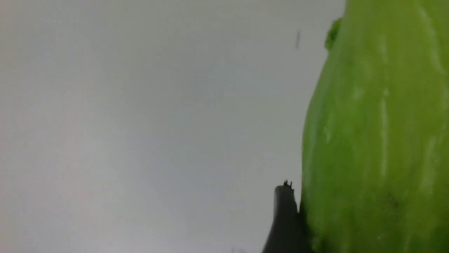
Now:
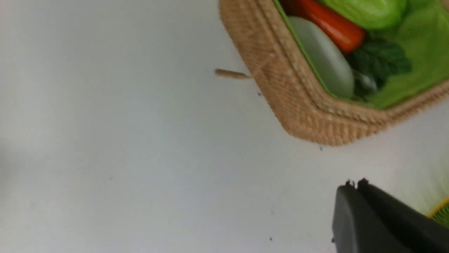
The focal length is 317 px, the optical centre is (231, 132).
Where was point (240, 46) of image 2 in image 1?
out of view
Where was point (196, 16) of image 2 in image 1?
out of view
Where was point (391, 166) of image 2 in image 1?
out of view
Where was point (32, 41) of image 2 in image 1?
out of view
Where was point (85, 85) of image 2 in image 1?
out of view
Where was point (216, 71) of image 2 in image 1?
out of view
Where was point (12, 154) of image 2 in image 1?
out of view
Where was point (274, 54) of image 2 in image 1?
out of view
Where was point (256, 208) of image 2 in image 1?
out of view
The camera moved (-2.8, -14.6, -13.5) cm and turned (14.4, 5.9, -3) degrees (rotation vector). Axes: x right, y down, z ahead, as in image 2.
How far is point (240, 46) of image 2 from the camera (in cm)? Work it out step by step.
Same point in image 1: out of view, so can't triangulate
Depth ≈ 38.9 cm
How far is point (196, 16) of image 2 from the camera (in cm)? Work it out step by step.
Same point in image 1: out of view, so can't triangulate
Depth ≈ 42.8 cm
